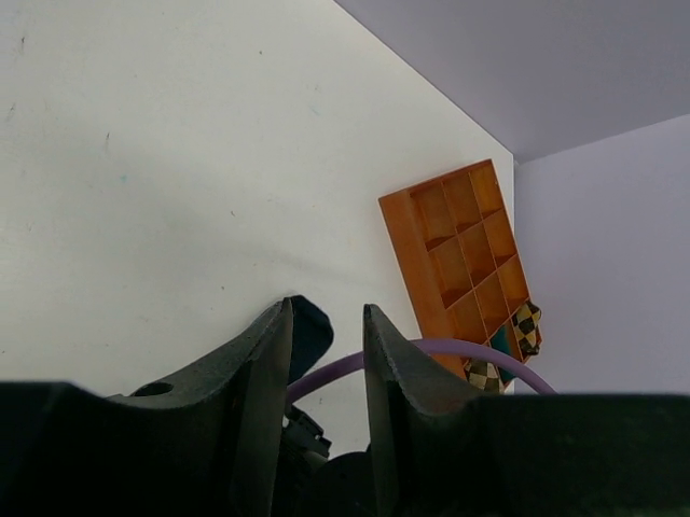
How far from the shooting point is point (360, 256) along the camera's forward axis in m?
0.543

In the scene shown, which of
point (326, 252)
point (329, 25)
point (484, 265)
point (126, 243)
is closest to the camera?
point (126, 243)

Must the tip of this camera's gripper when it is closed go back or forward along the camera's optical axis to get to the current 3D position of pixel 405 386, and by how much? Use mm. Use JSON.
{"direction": "back", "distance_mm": 73}

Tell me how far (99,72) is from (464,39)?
0.484m

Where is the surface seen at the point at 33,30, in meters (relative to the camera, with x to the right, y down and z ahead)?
(-0.242, -0.181, 0.327)

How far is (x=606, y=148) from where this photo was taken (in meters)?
0.798

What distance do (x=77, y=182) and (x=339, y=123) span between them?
0.317 meters

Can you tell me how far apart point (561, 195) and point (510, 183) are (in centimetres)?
10.0

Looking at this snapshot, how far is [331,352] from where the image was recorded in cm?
49.2

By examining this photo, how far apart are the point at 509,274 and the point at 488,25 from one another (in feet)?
1.301

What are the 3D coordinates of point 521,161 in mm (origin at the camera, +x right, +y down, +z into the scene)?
(387, -218, 913)

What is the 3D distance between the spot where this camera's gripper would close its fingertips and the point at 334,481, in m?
0.090

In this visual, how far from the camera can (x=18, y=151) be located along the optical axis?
31.1cm

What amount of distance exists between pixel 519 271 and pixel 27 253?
0.694 meters

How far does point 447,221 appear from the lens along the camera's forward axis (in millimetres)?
623

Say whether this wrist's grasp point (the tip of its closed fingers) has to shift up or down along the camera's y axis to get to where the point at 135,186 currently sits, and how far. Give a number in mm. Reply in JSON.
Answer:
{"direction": "up", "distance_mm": 82}

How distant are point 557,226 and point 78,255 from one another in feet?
2.658

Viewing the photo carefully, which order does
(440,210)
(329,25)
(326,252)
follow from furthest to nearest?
(440,210) → (329,25) → (326,252)

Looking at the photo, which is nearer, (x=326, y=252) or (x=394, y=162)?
(x=326, y=252)

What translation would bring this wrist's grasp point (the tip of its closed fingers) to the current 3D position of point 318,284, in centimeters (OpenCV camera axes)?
(-2.3, 1.0, 34.2)

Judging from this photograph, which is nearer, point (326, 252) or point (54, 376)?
point (54, 376)

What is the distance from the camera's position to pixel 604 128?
0.772 meters

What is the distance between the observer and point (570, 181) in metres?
0.833

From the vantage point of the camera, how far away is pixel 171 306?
0.374 m

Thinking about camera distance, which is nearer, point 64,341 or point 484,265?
point 64,341

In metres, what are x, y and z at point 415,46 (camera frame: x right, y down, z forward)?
(0.109, -0.323, 0.631)

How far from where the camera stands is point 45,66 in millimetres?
329
